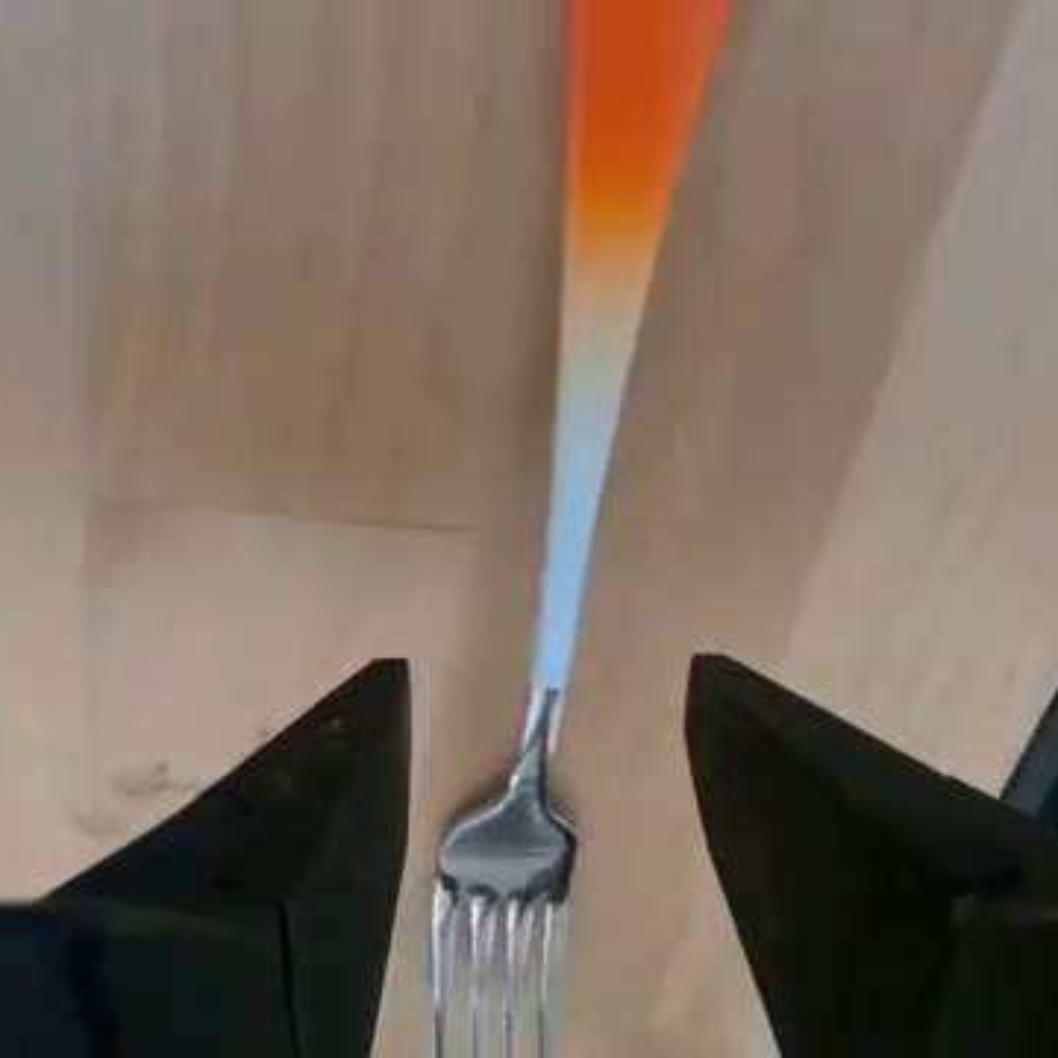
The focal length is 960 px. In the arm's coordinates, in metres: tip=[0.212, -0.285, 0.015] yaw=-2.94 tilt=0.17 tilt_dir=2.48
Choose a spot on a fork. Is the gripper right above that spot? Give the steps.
Fork: pixel (571, 559)
Where the gripper would land: (513, 584)
Gap right in the image ≈ 0.008 m
Gap up in the image ≈ 0.004 m
Image right, in the arm's axes = (cos(yaw), sin(yaw)) = (cos(-2.94), sin(-2.94)) = (-0.980, -0.200)
Image up, in the arm's axes = (-sin(yaw), cos(yaw)) = (0.200, -0.980)
Move = gap right × image right + gap up × image up = 0.008 × (-0.980, -0.200) + 0.004 × (0.200, -0.980) = (-0.007, -0.006) m
Goal = tip + move = (0.212, -0.285) + (-0.007, -0.006) = (0.205, -0.291) m
Distance to move = √((-0.007)² + (-0.006)²) = 0.009 m
Lined up (within 0.02 m)? 0.009 < 0.02, so yes
